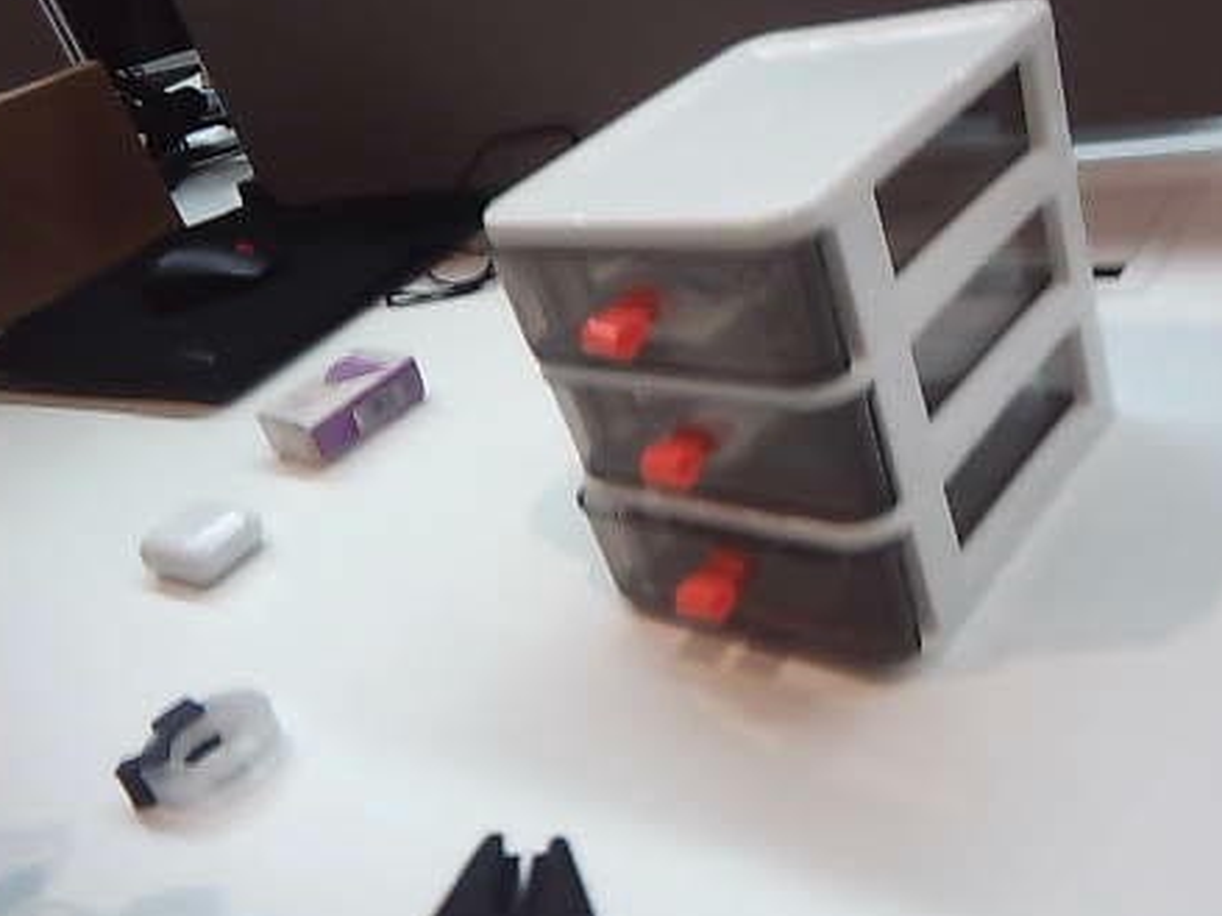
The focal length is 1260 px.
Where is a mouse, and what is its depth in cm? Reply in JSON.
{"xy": [190, 274], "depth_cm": 92.5}
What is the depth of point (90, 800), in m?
0.482
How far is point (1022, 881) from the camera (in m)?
0.329
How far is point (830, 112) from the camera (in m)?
0.405
